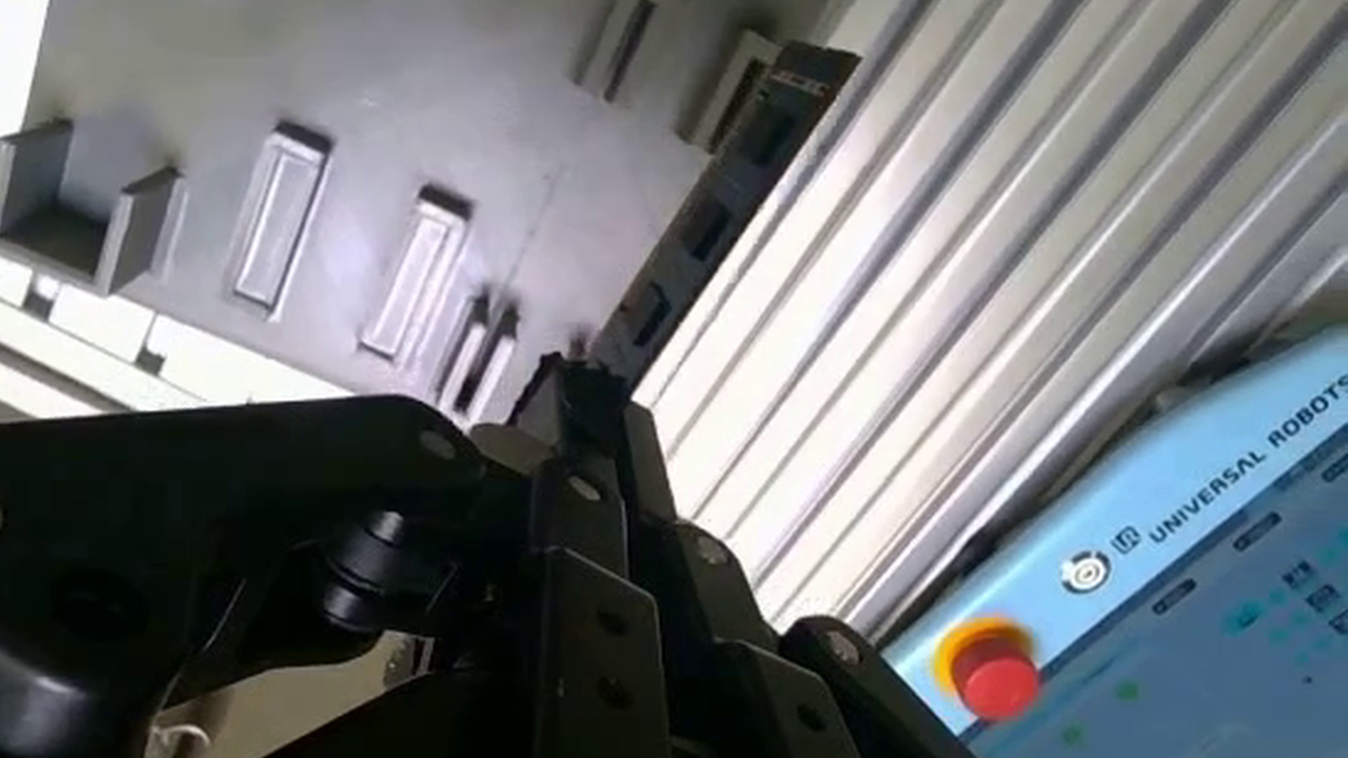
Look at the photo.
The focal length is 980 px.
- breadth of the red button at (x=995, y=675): 2.7 centimetres
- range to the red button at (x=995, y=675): 34.6 centimetres
